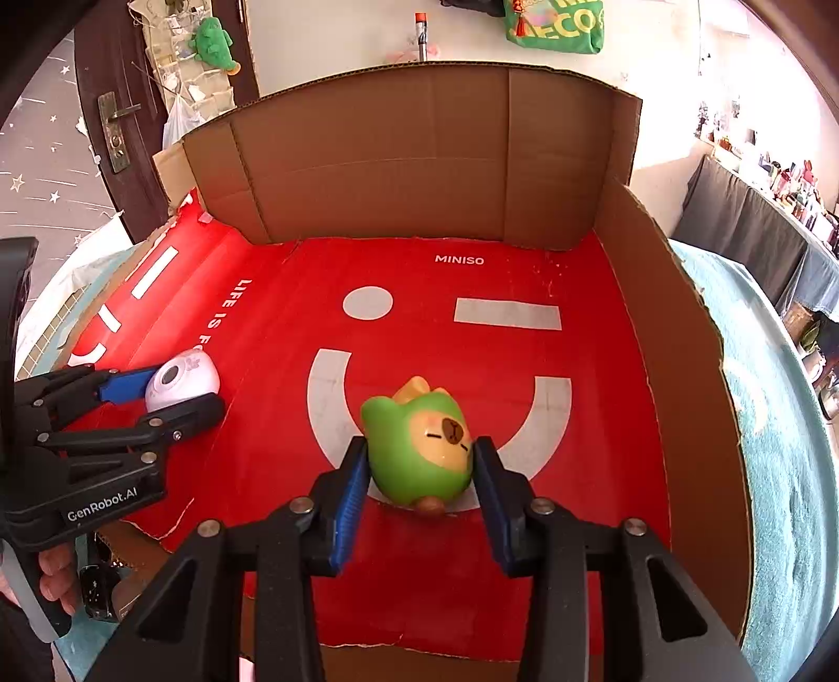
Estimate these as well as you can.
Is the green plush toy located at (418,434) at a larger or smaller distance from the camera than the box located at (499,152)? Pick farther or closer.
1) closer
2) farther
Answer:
1)
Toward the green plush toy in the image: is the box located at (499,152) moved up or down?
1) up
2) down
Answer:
2)
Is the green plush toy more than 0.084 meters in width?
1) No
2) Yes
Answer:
1)
